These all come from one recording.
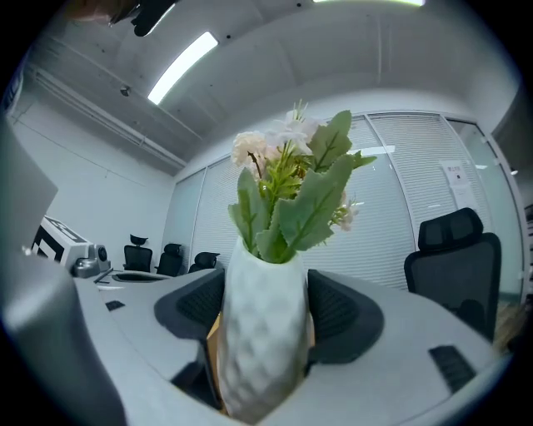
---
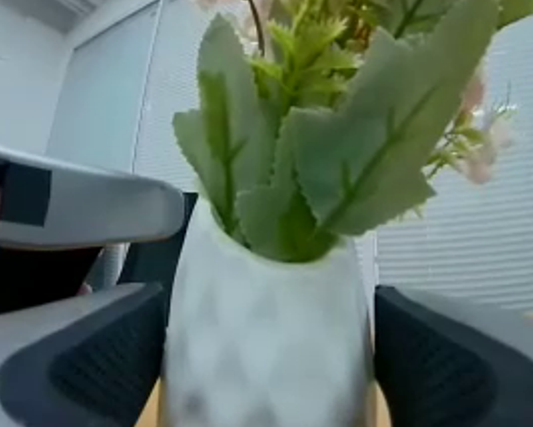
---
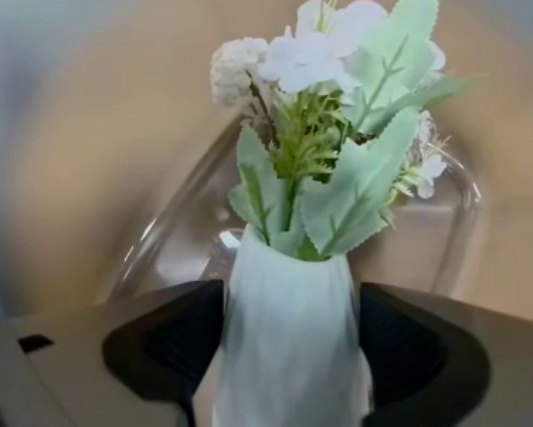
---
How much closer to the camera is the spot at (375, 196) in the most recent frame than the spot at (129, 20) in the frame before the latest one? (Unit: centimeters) 161.0cm
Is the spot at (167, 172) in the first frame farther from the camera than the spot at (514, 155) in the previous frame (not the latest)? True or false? True
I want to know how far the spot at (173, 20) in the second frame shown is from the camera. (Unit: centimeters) About 144.5cm
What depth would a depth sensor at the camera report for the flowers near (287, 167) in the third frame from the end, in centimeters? About 8.7cm
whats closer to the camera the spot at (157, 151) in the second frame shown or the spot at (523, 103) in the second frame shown The spot at (523, 103) in the second frame shown
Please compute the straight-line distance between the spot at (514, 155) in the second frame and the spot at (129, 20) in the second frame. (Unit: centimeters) About 223.7cm
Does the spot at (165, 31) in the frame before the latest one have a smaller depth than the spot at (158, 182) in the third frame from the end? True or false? True
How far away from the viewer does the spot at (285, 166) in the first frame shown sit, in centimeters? About 8.7cm
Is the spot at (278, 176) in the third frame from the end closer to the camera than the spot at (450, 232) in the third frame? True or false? True
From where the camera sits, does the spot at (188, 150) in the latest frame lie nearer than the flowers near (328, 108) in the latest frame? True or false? False
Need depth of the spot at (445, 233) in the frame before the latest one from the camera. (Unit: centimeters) About 78.9cm
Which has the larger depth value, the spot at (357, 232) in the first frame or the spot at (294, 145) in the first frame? The spot at (357, 232) in the first frame
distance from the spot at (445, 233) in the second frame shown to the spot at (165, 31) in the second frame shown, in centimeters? About 167.7cm
